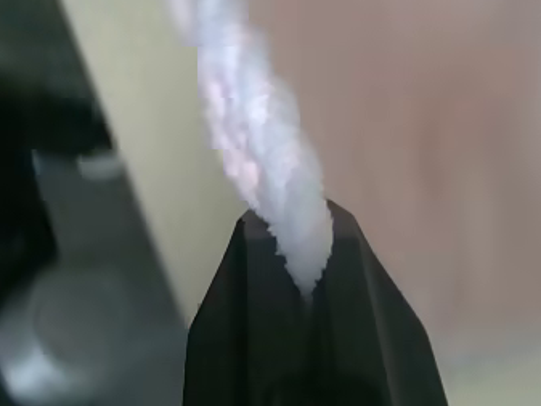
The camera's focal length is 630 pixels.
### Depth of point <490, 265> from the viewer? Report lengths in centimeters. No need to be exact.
Estimated at 20 cm.

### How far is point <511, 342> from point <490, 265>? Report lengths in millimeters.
It's about 25 mm.

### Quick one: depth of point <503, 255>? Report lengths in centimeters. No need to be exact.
It's about 20 cm away.

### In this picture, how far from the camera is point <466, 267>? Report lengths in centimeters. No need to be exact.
Close to 20 cm.

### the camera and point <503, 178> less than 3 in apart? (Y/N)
N.

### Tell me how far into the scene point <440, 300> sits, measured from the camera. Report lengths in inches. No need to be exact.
Approximately 8 in.

